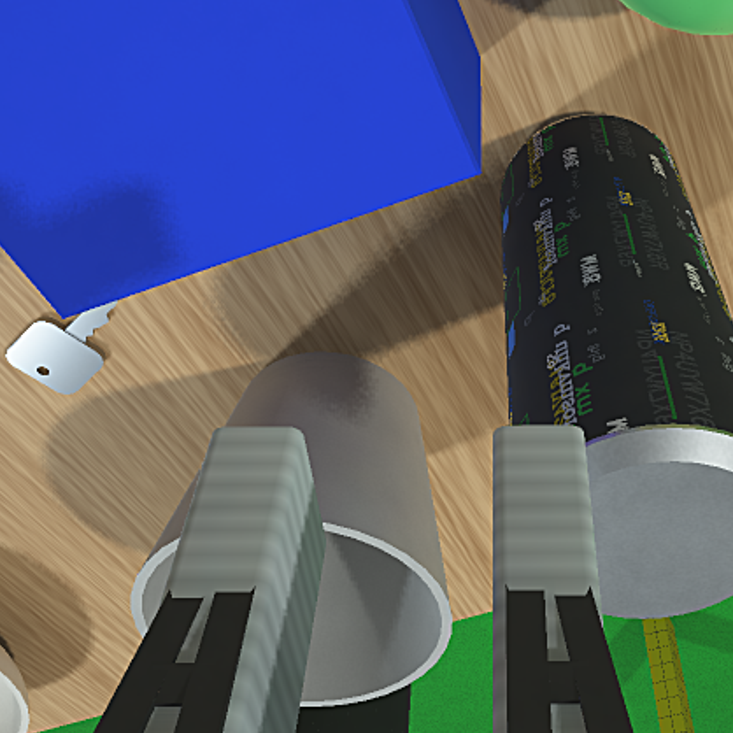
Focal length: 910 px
how much further forward from fingertips to the spot at (605, 39)
Measure in mm. Just the number. Answer: 174
So how far away from us is the box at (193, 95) in this picture? Measure in mm. Just the number. Answer: 181
Is the box on the left or right of the gripper as seen in the photo? Answer: left
How far ahead of the fingertips is the key, measured along the gripper's pointing direction? Measure in mm. Just the number. Answer: 163
How far across, left or right, is the key from the jaws? Measure in mm. Just the number. Positive means left. Answer: 134
Left/right offset of the can with respect to the end effector? Measure in mm. Just the number. Count left as positive. Answer: -36
